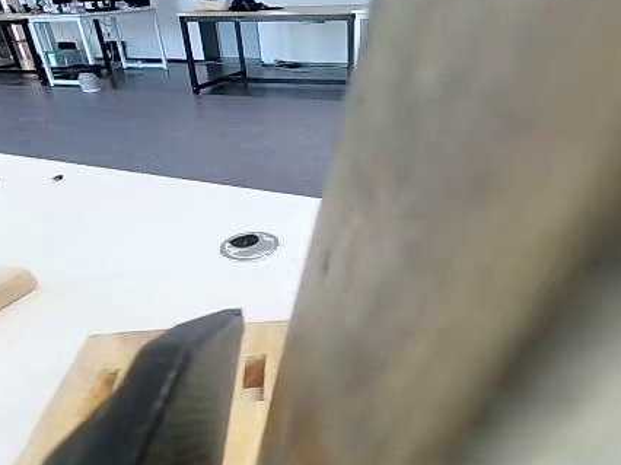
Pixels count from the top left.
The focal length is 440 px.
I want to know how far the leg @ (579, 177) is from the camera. roughly 7.4 centimetres
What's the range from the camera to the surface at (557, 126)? roughly 7.6 centimetres
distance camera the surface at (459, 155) roughly 8.6 centimetres
